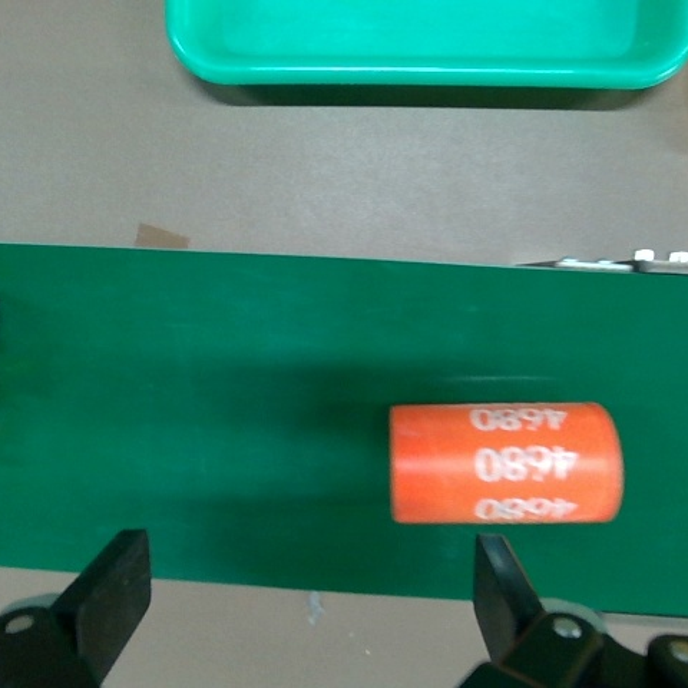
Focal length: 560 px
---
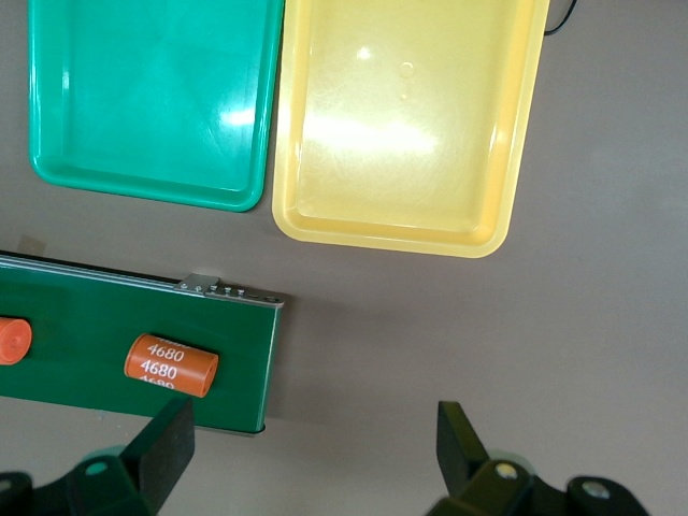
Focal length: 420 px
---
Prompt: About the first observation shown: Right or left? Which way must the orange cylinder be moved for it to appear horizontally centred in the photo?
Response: left

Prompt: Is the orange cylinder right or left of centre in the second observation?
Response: left

